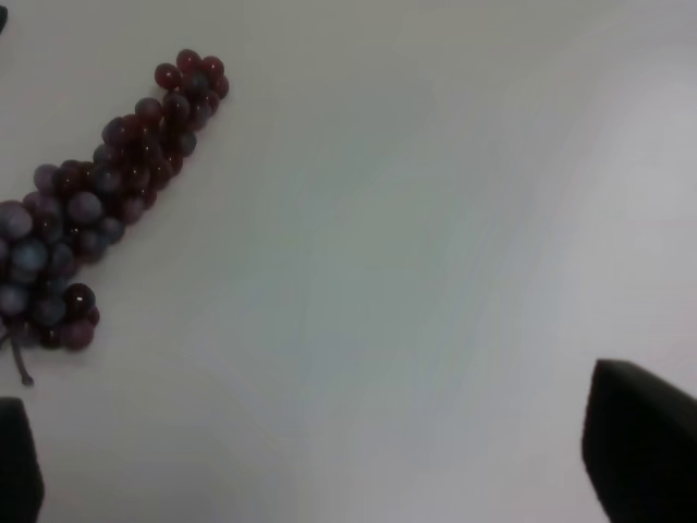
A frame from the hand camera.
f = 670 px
How much distance separates the camera from the point at (533, 290), in m? Answer in a sentence.
Answer: The point at (533, 290) appears at a camera distance of 0.412 m.
How much distance separates the camera from the point at (448, 366), in m? Answer in a sentence.
Answer: The point at (448, 366) appears at a camera distance of 0.384 m.
How much distance separates the camera from the point at (604, 329), in m? Answer in a sentence.
Answer: The point at (604, 329) appears at a camera distance of 0.397 m.
How much distance separates the camera from the point at (584, 246), in m? Answer in a sentence.
Answer: The point at (584, 246) appears at a camera distance of 0.429 m.
How much distance separates the camera from the point at (536, 461), in m? Answer in a sentence.
Answer: The point at (536, 461) appears at a camera distance of 0.355 m.
How much distance separates the camera from the point at (358, 341), in m? Answer in a sentence.
Answer: The point at (358, 341) appears at a camera distance of 0.393 m.
